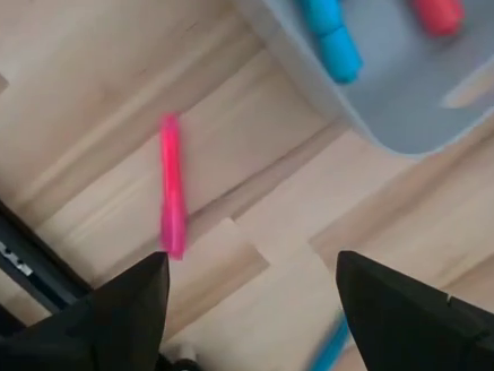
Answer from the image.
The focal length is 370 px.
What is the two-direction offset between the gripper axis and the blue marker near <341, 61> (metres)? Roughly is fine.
Right 0.05 m; up 0.06 m.
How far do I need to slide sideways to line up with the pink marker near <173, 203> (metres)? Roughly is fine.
Left 0.04 m.
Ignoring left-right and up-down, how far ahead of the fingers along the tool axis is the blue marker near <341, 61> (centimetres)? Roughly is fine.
Roughly 11 cm.
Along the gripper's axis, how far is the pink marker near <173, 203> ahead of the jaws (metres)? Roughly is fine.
Roughly 0.11 m.
